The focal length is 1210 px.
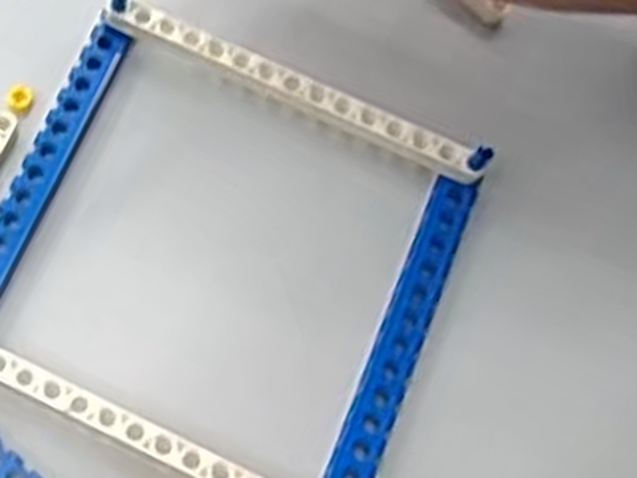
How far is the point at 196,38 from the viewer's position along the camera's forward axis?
13.96 inches

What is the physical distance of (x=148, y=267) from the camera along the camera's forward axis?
13.55 inches

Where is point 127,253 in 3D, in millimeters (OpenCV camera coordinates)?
(-54, 4, 344)

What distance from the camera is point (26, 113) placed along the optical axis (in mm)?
349

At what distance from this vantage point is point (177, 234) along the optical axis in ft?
1.145

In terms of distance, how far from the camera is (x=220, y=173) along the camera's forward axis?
0.358 meters

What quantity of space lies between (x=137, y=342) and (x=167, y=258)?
0.026m

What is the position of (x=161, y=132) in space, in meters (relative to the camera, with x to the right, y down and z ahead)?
(-0.046, -0.031, 0.359)

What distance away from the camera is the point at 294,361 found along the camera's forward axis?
13.53 inches

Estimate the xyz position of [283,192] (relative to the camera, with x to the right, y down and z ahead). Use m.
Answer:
(-0.010, -0.013, 0.360)

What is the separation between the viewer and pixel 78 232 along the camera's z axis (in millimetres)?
342

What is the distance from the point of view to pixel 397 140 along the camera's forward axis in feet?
1.182

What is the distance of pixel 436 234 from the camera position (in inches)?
14.34

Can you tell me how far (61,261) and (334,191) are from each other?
0.083 m

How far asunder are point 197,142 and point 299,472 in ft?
0.325
